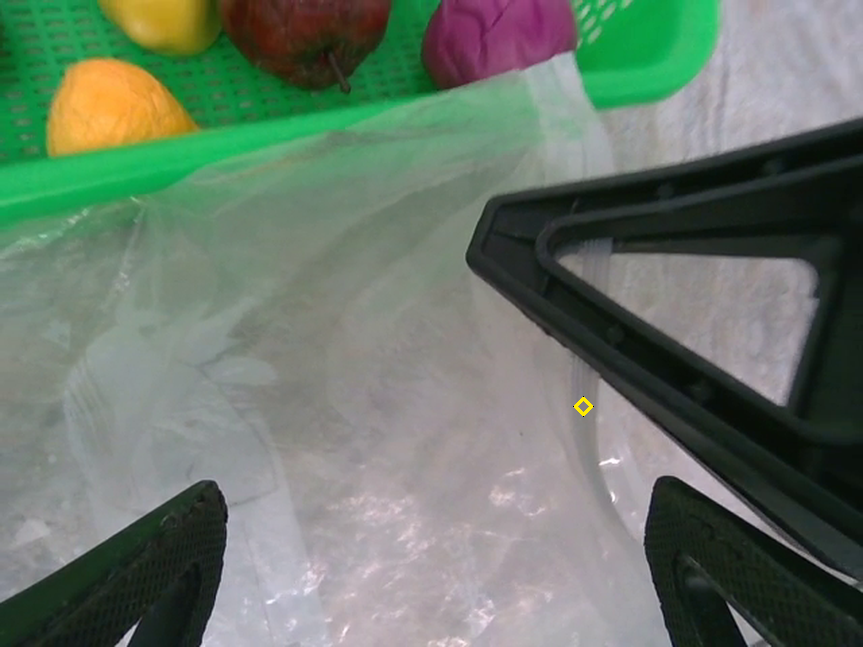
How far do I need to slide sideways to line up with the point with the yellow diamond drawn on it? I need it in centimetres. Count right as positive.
7.8
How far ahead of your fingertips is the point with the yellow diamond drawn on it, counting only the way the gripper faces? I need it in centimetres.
15.7
